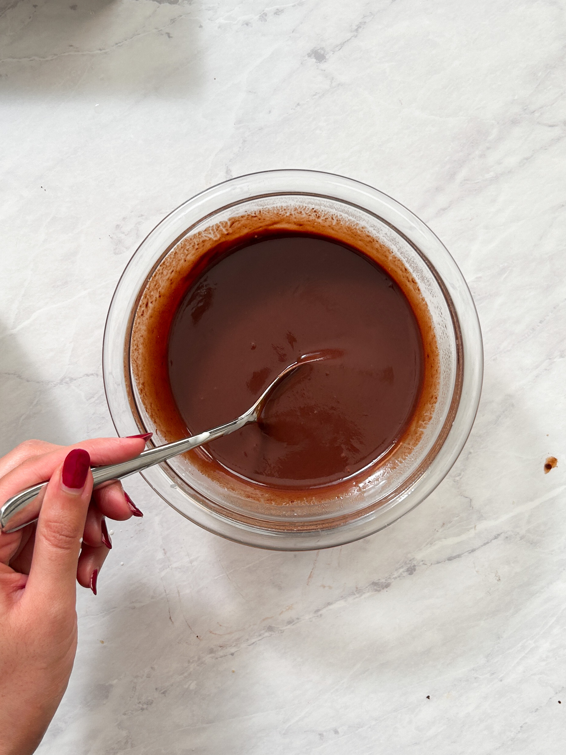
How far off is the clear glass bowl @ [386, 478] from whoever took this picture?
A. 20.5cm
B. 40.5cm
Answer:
B
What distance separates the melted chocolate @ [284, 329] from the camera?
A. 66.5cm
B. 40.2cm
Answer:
B
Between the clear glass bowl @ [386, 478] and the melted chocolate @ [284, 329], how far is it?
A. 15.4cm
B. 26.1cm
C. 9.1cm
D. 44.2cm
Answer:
C
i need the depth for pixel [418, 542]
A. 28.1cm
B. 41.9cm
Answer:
B
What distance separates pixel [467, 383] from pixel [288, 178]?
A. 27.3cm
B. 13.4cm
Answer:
B
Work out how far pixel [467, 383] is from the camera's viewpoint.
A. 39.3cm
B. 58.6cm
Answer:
A
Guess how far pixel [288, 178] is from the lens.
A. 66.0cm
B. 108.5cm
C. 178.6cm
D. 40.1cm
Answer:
D
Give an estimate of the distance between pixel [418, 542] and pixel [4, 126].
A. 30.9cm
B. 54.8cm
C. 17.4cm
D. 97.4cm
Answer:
A
